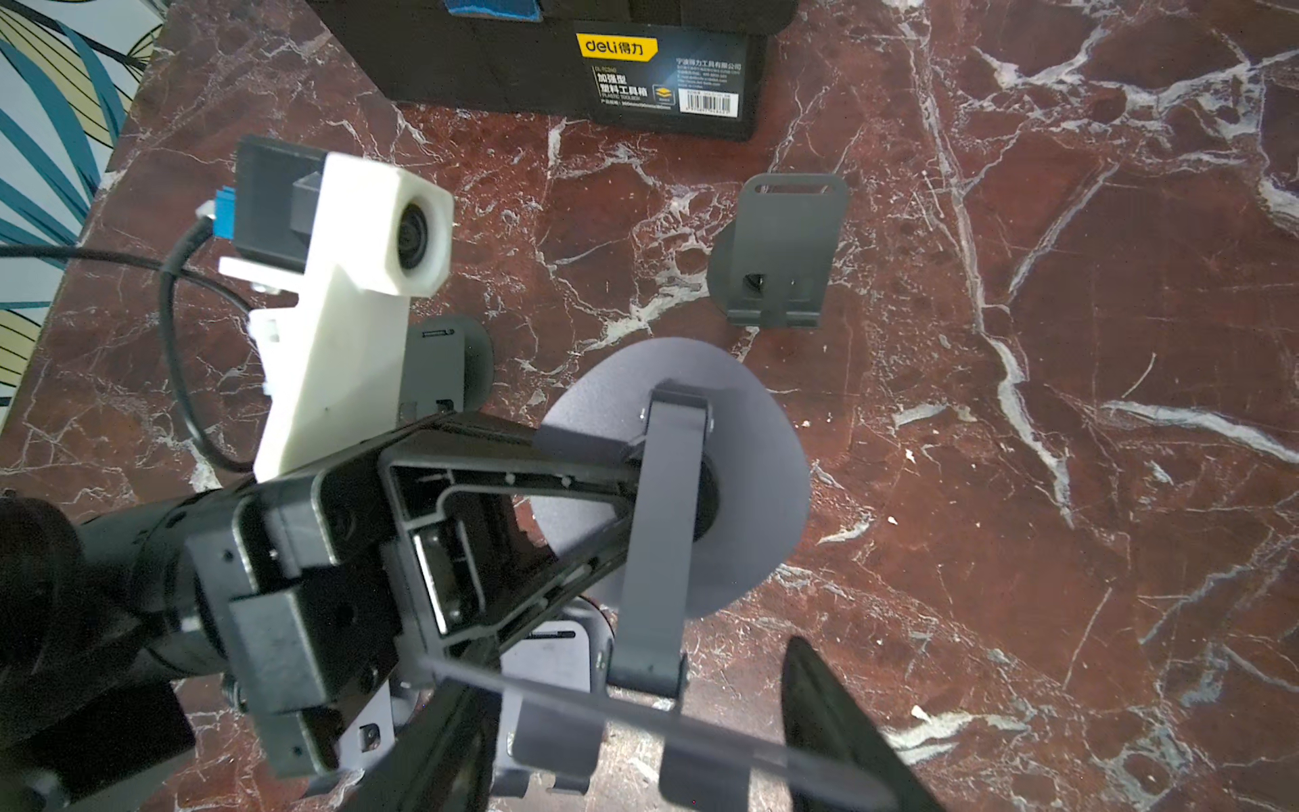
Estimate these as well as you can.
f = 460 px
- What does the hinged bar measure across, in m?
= 0.015
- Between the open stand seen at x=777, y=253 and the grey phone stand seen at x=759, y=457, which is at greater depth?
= open stand
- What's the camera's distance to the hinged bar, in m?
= 0.114
